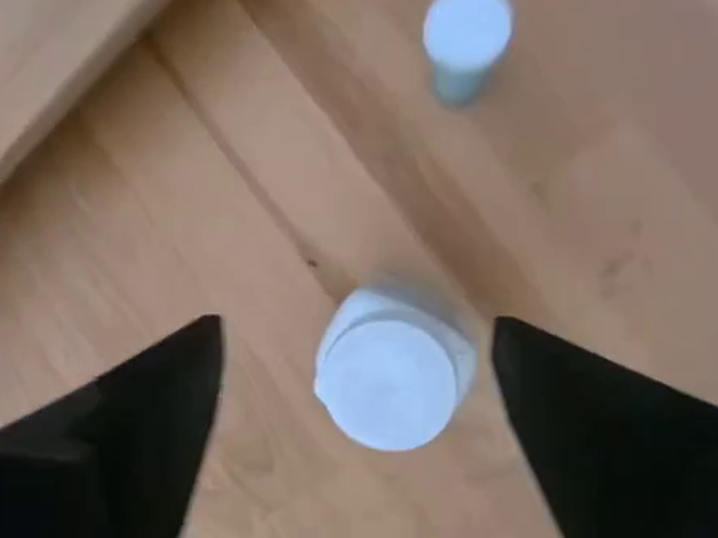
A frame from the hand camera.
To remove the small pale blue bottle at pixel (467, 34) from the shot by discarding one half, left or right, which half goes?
Right.

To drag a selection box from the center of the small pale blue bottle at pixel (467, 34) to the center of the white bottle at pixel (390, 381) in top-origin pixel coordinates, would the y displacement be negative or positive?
Positive.

